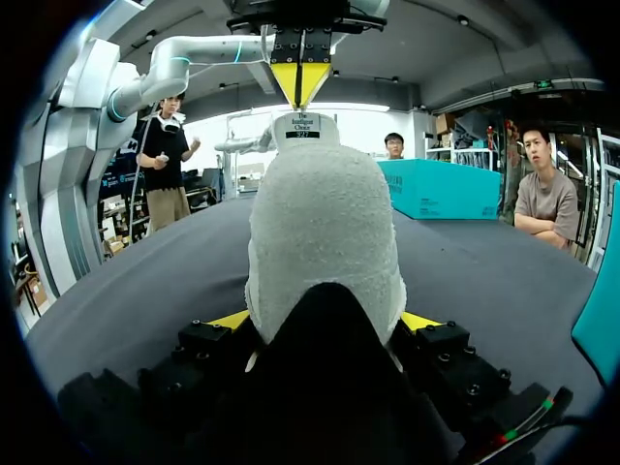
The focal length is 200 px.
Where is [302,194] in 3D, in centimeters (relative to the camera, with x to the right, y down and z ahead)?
(-0.8, -1.5, 6.9)

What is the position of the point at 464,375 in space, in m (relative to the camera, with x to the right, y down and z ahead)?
(0.049, 0.048, 0.046)

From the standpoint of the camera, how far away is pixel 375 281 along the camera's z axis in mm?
77

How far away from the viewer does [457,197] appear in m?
0.415

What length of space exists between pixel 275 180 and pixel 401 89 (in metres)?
5.740

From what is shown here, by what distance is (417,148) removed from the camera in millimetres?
4373

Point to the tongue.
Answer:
(302, 126)

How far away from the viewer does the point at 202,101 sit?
12.325ft

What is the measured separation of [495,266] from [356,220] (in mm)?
259

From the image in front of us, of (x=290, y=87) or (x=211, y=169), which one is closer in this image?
(x=290, y=87)

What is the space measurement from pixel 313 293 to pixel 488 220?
59.0 centimetres

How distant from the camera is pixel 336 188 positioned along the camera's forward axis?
0.224 ft

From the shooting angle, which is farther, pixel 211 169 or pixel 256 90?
pixel 256 90

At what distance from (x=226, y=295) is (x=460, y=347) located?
0.621ft

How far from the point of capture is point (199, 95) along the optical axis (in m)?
3.655

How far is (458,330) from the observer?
0.070 metres

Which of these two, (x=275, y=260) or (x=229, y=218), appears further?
(x=229, y=218)

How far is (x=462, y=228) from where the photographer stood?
1.212ft
